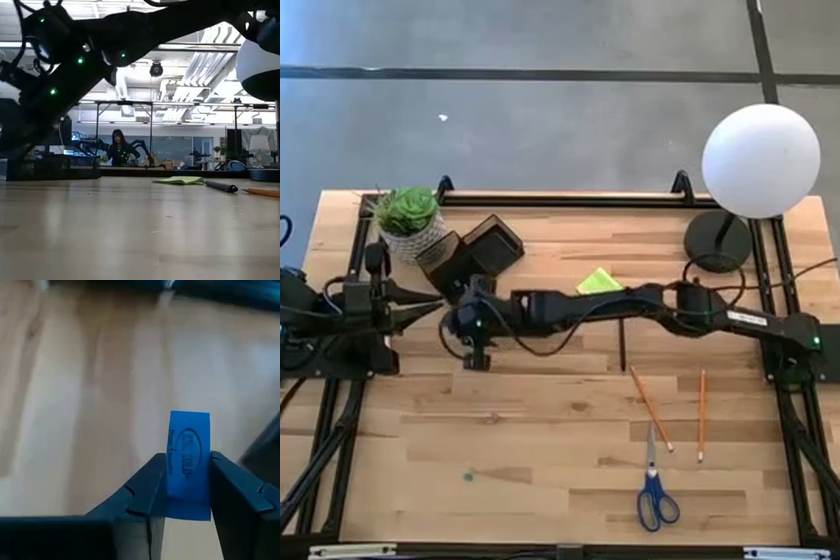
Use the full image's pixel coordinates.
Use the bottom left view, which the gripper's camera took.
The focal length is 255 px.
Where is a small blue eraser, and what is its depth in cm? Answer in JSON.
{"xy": [190, 464], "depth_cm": 9.8}
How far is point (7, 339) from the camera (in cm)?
17.9
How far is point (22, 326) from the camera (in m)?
0.19
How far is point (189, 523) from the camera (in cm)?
14.7
